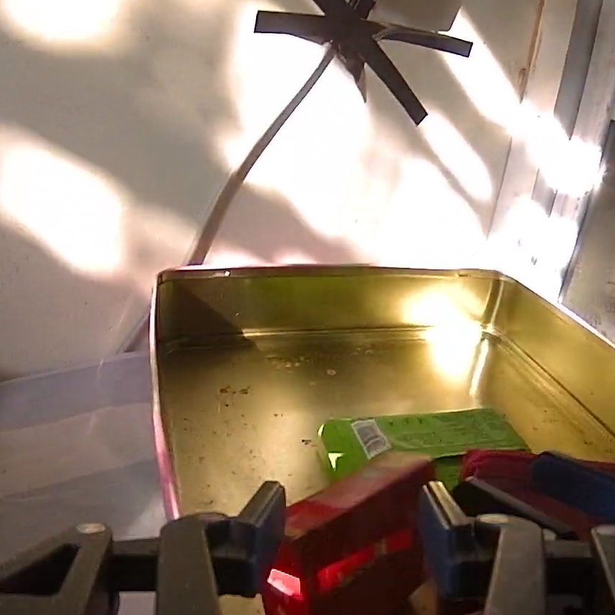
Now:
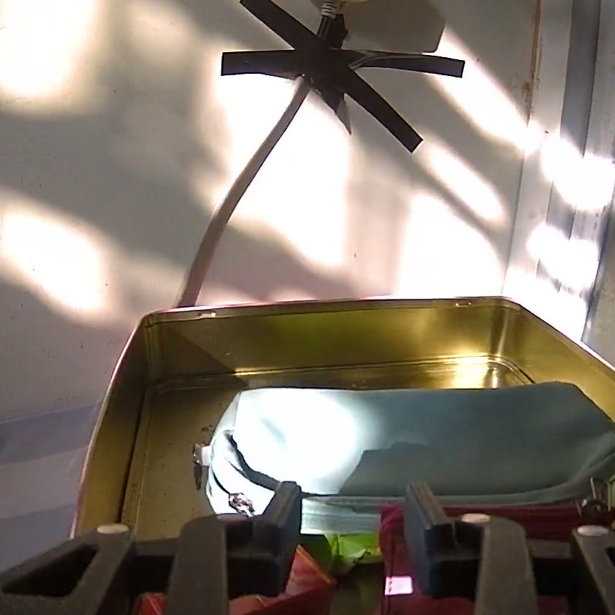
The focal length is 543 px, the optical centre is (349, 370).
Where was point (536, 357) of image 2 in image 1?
[526, 328]
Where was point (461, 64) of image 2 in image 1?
[470, 45]
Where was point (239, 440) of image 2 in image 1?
moved
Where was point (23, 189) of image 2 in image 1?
[40, 132]
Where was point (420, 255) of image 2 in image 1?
[413, 224]
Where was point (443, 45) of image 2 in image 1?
[456, 25]
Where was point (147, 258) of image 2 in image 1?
[160, 213]
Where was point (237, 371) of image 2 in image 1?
[244, 332]
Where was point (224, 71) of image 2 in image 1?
[257, 28]
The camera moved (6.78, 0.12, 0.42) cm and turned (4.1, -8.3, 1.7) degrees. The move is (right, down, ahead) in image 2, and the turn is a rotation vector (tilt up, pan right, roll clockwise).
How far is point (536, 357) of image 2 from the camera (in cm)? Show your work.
In image 1: (526, 328)
Lens distortion: too large to triangulate
Depth ≈ 42.0 cm
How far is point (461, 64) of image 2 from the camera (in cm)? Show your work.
In image 1: (470, 45)
Lens distortion: too large to triangulate
Depth ≈ 44.6 cm
